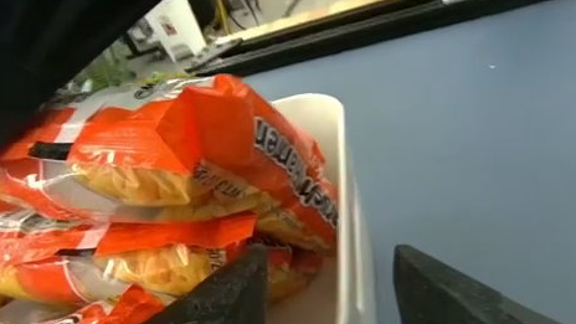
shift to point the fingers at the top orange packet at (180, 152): left by 39 mm and up by 30 mm
